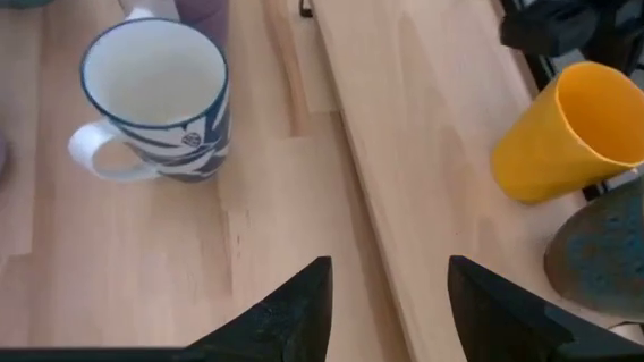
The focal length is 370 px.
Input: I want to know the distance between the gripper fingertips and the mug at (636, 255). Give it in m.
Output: 0.19
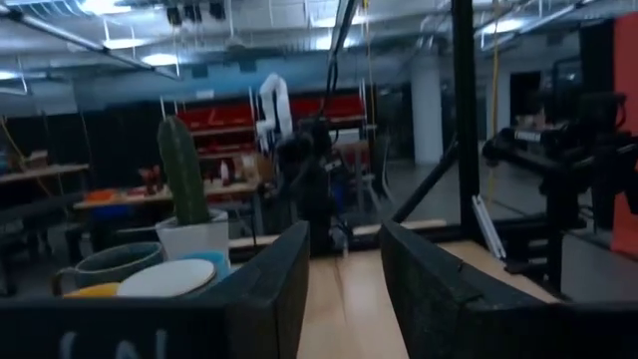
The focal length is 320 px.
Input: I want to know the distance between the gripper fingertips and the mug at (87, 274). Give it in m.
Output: 0.41
